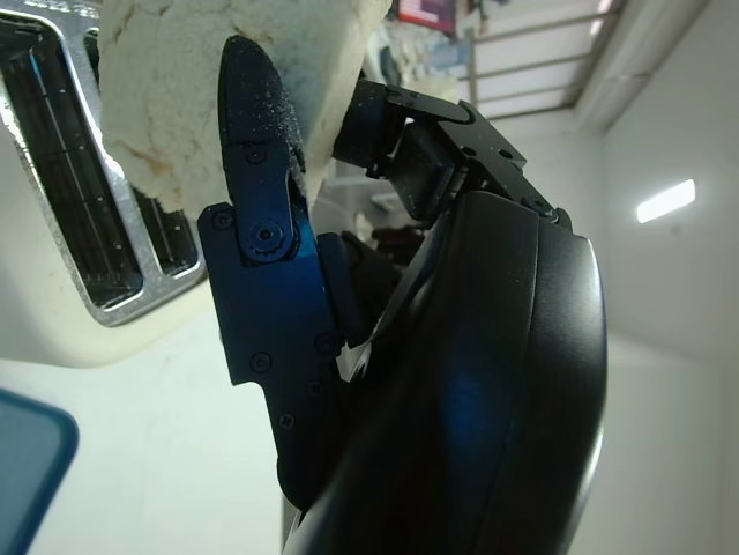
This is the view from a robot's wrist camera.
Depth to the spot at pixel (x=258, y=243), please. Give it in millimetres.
70 mm
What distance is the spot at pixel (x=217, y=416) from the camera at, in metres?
0.466 m
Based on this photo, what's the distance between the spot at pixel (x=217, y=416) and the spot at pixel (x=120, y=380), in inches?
6.4 in
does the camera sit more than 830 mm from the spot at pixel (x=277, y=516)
no
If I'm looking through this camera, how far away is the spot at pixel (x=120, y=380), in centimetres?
33.5 cm
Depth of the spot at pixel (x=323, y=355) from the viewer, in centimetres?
6.9 cm
